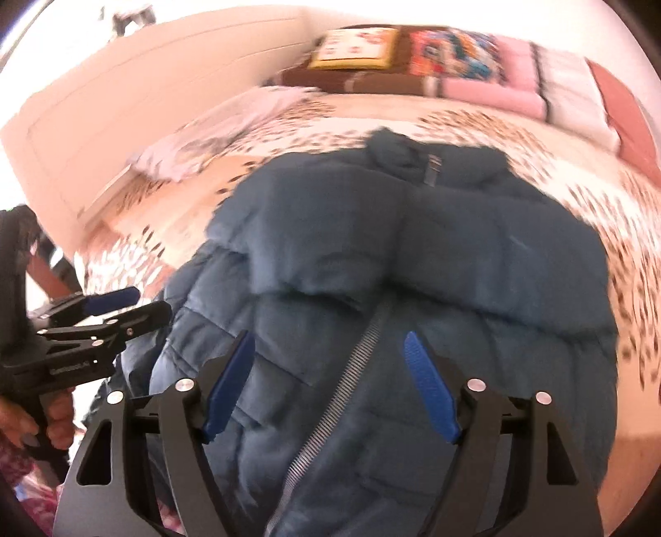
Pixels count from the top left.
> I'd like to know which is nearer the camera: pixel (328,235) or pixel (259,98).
pixel (328,235)
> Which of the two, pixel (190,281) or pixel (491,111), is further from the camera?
pixel (491,111)
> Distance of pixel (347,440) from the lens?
148 millimetres
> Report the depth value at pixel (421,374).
89 millimetres
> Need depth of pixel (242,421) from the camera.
168 millimetres
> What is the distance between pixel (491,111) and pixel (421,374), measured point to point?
844 millimetres
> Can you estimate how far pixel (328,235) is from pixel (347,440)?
175 millimetres
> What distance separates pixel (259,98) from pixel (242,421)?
946 millimetres
